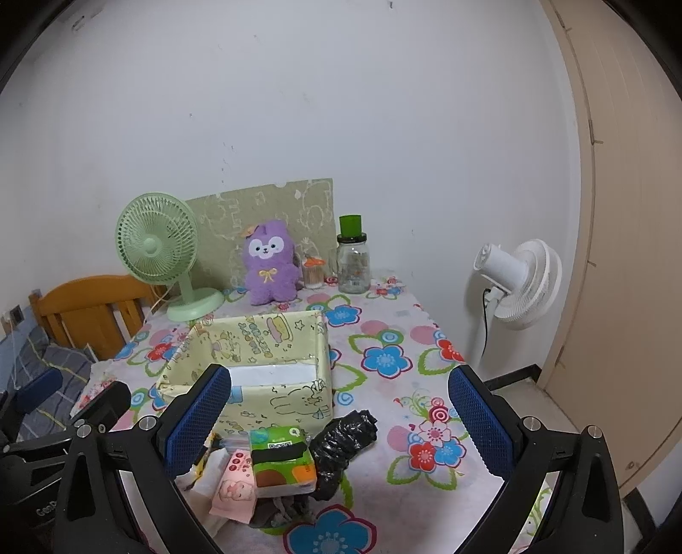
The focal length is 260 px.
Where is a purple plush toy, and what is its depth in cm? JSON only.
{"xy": [273, 275], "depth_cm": 60.4}
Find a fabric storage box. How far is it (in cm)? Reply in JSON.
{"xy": [273, 341], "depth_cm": 37.2}
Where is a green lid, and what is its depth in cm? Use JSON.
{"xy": [351, 223], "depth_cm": 57.7}
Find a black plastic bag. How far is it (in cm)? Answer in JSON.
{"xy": [349, 433], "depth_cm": 23.3}
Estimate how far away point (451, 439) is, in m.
0.25
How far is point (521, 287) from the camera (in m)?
0.61
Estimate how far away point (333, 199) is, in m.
0.68
